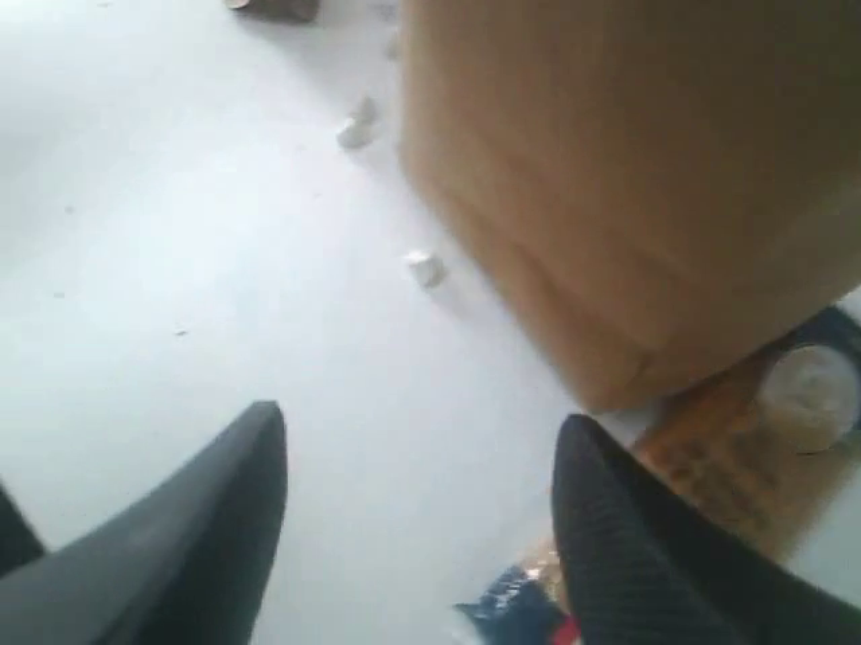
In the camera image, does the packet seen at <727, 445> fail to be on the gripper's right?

no

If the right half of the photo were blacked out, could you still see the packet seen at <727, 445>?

no

